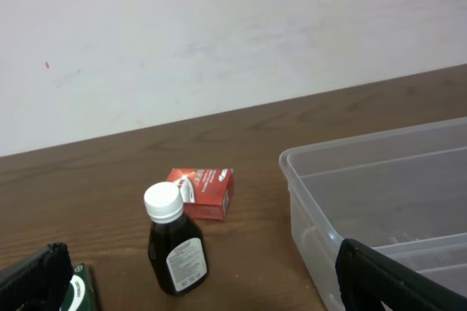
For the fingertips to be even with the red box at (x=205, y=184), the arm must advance 0.229 m.
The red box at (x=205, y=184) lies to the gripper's right.
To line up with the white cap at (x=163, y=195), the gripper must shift left.
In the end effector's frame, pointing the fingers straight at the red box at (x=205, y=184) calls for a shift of 0.011 m to the right and 0.114 m down.
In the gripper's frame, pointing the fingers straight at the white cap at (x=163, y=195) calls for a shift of 0.026 m to the left and 0.053 m down.
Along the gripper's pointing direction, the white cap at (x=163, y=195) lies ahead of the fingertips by 0.115 m.
